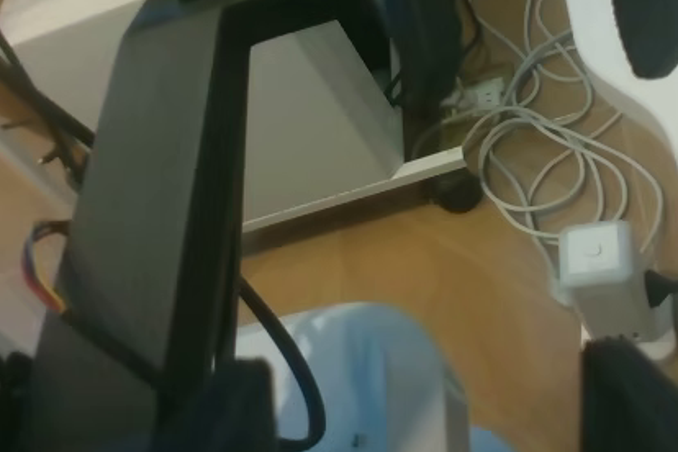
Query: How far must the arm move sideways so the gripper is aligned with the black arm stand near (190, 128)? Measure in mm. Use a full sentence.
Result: Relative to the jaws, the side-to-side position of the black arm stand near (190, 128) is 80 millimeters left.
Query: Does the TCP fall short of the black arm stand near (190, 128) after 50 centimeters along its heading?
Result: no
